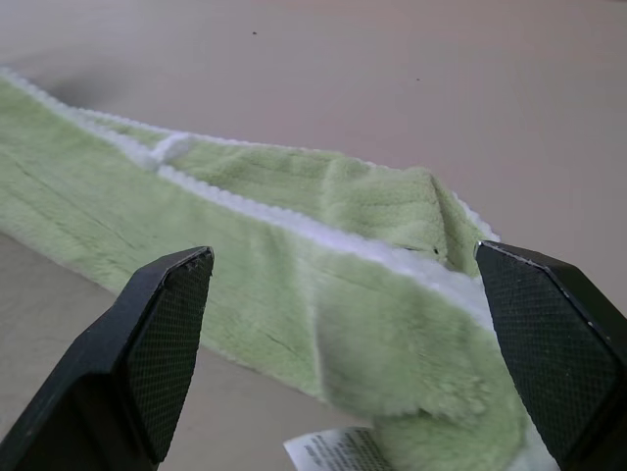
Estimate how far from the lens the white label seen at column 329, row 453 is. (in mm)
~125 millimetres

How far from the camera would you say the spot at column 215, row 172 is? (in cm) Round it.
~23 centimetres

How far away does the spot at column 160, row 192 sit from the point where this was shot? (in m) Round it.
~0.23 metres

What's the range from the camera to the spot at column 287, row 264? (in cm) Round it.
~18 centimetres

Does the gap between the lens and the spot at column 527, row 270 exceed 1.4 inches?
yes

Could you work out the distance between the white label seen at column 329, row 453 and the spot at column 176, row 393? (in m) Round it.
~0.07 metres

